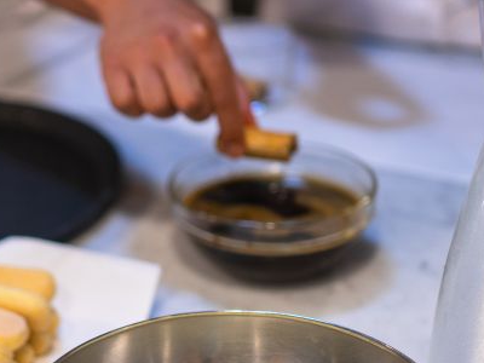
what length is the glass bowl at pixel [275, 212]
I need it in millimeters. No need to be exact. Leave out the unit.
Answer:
133
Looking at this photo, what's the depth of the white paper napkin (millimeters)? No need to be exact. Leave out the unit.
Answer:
1017
